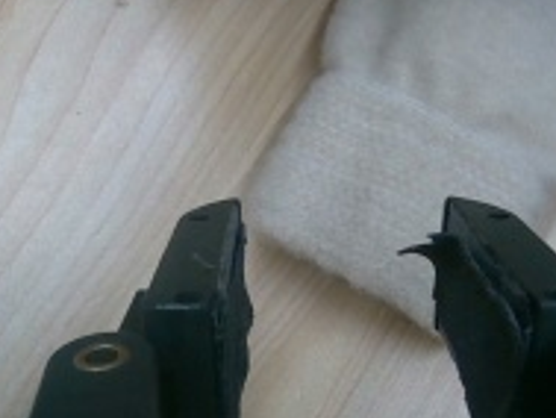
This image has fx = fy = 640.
[request] What is the direct line distance between the point at (80, 169) and the point at (230, 287) (cm)?
[reply] 11.2
[request] Is the point at (175, 310) located more distant from the camera compared to the cream knit glove @ (472, 75)?
[reply] No.
[request] Estimate how far from the lens the point at (330, 130) is. I need it in cm.
[reply] 17.5
[request] Measure how much further back the point at (27, 328) is relative to the point at (230, 287). I need it in cm.
[reply] 8.0
[request] Say how far the cream knit glove @ (472, 75) is from the point at (92, 60). I need it in cm.
[reply] 11.2
[request] how far between the point at (175, 310) and the point at (330, 130)
I need it in cm.
[reply] 10.6
